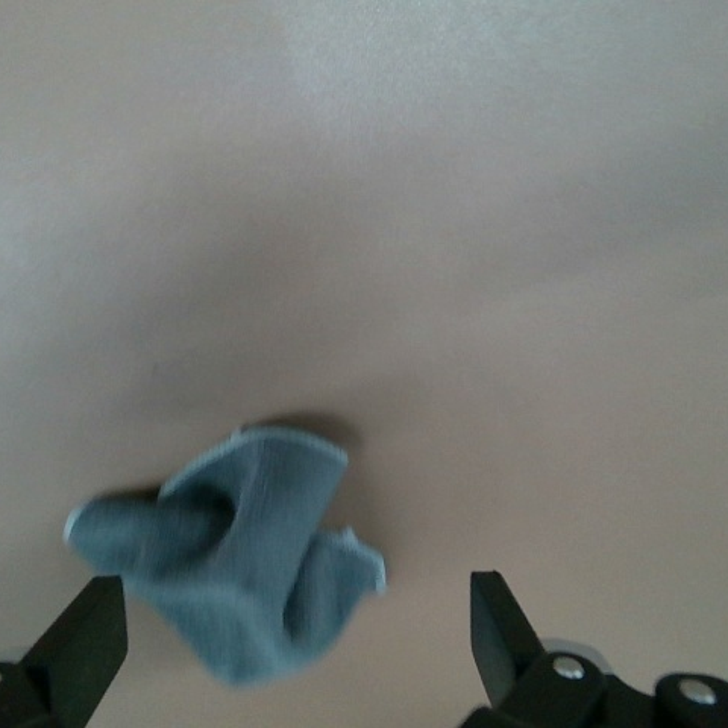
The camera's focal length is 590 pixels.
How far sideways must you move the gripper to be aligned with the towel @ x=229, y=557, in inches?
Estimate: 1.7in left.
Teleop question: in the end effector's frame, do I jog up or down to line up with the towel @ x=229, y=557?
The gripper should go down.
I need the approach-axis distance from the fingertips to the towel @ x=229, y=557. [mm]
Approximately 125mm.
